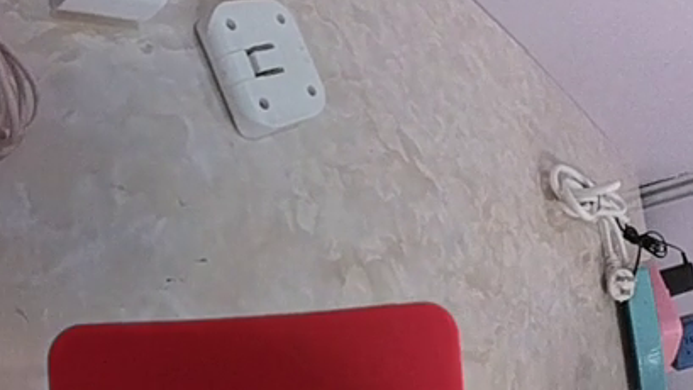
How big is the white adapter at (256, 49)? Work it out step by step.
Actual size ~ 6.5 cm
Edges: (236, 1), (288, 126)
Size in the image = sqrt((288 - 236)**2 + (126 - 1)**2) = 135 px
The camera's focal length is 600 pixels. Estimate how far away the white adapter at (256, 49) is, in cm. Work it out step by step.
Depth = focal length * actual size / size in the image = 600 * 6.5 / 135 = 28.9 cm
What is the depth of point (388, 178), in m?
0.345
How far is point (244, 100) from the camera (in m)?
0.264
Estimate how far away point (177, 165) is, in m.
0.247
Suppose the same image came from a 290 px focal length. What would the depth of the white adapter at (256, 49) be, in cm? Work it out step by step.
Depth = focal length * actual size / size in the image = 290 * 6.5 / 135 = 14.0 cm
